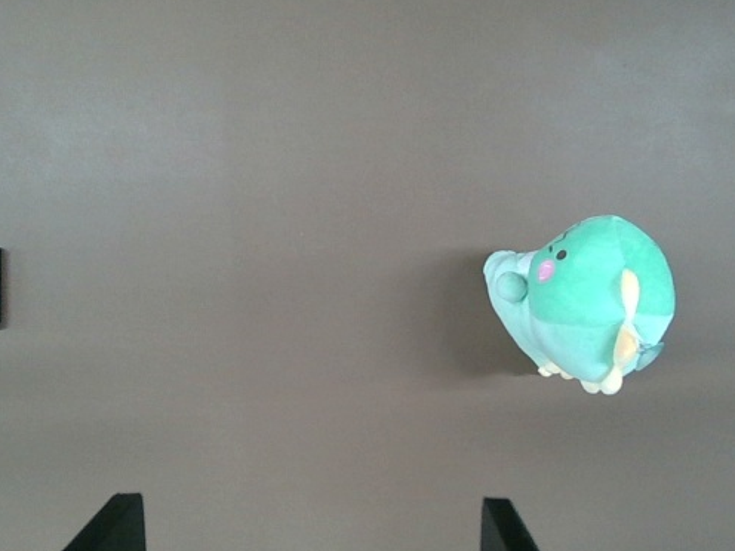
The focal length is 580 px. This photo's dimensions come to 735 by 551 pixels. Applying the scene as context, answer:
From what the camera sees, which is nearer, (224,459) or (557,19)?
(557,19)

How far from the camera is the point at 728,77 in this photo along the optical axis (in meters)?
0.564

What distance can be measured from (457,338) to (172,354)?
0.294 m

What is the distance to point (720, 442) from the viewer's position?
603 mm

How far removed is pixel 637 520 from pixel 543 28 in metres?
0.520

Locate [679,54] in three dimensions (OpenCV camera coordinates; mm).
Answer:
(298, -212, 561)

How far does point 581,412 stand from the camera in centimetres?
59.8

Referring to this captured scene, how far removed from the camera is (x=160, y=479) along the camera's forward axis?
0.601 m

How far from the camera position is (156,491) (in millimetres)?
602

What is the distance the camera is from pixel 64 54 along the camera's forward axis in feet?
1.815

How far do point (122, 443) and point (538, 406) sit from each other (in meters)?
0.443

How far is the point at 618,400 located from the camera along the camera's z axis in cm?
59.7

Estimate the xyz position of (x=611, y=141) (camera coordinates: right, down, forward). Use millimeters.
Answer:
(238, -130, 569)

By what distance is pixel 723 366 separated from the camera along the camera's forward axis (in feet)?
1.950

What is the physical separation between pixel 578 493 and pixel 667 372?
0.159 meters

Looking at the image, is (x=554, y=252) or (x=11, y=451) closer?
(x=554, y=252)

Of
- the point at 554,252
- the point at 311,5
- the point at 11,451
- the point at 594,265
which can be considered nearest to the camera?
the point at 594,265

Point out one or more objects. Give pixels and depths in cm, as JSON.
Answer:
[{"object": "green dinosaur plush", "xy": [587, 301], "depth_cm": 40.7}]
